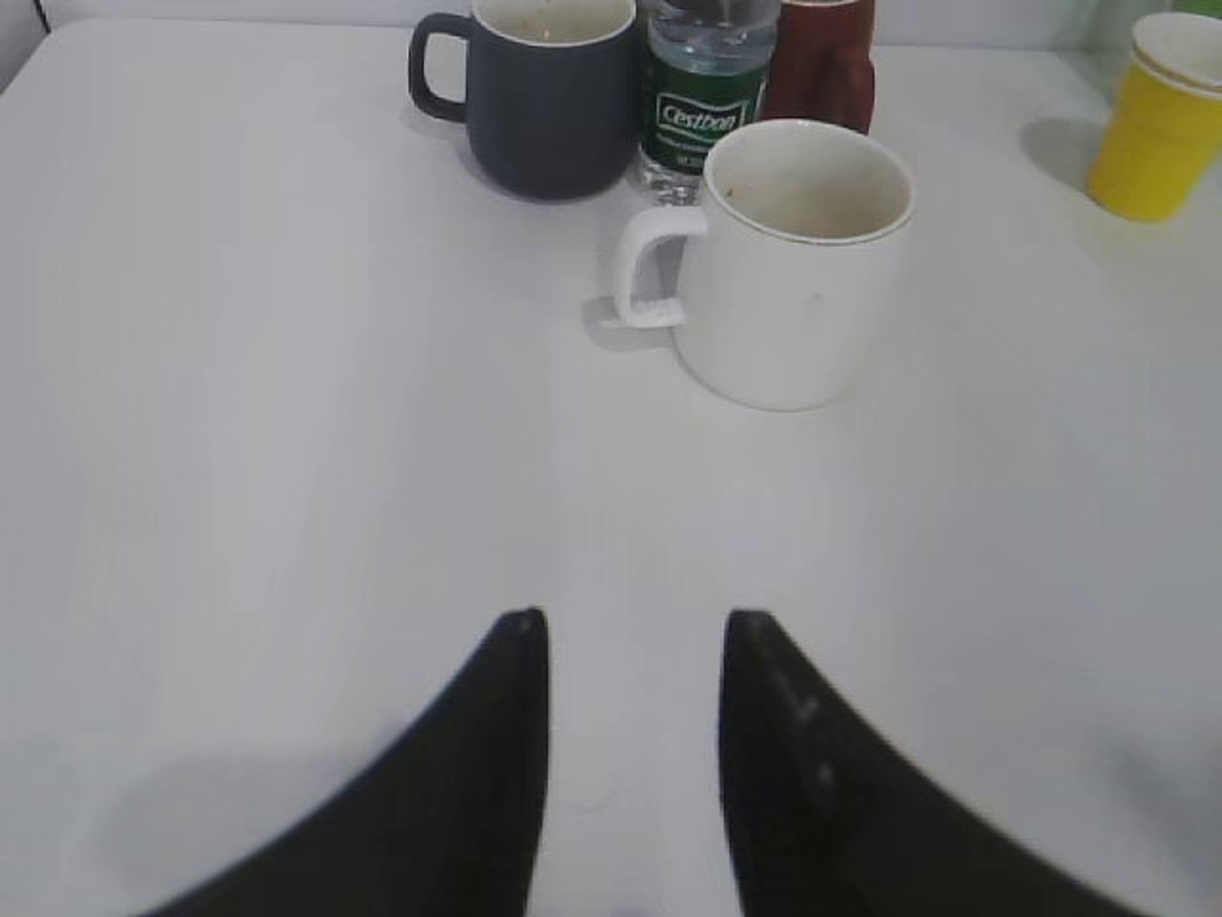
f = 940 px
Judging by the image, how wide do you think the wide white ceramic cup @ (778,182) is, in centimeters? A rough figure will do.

About 9 cm

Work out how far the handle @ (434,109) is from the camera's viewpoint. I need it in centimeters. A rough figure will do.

About 50 cm

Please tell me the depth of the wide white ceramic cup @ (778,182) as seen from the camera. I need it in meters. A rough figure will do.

About 0.40 m

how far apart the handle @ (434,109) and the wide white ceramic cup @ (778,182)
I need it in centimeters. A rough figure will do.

About 20 cm

